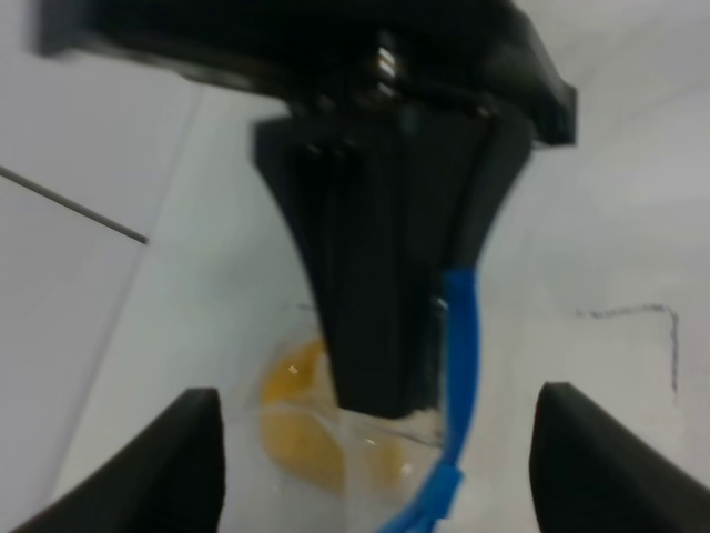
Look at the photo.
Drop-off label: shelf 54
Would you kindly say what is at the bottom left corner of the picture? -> It is a dark, blurry shape that looks like one of the gripper's fingers.
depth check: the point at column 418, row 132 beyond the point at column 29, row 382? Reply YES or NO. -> NO
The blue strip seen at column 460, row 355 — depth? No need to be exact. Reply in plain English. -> The blue strip seen at column 460, row 355 appears at a camera distance of 170 mm.
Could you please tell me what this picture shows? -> It is a blurry close-up of a black mechanical part above a pale surface, with a blue strip in front of it and an orange-yellow item partly behind it.
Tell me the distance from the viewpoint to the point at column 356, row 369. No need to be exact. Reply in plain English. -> In this image, the depth of the point at column 356, row 369 is roughly 171 mm.
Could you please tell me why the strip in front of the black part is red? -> It's actually blue.
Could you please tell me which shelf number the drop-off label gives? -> The drop-off label gives shelf 54.
